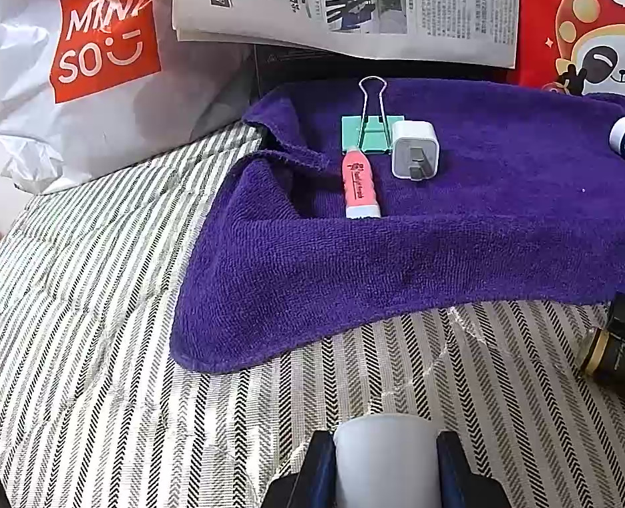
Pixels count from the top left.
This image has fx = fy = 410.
Between the spot at pixel (243, 139) and the spot at pixel (368, 236), the one closer to the camera is the spot at pixel (368, 236).
The distance between the lens and the spot at pixel (327, 38) is 26.2 cm.
The z-distance from the camera to the spot at pixel (82, 100) is 25.2 cm.
In camera coordinates, the spot at pixel (68, 239) has a depth of 24.8 cm.
A straight line from the spot at pixel (82, 100) to the spot at pixel (435, 71) would be 26.8 cm long.
The depth of the spot at pixel (100, 430) is 13.2 cm.
The estimated depth of the spot at pixel (435, 71) from the camera is 30.0 cm.
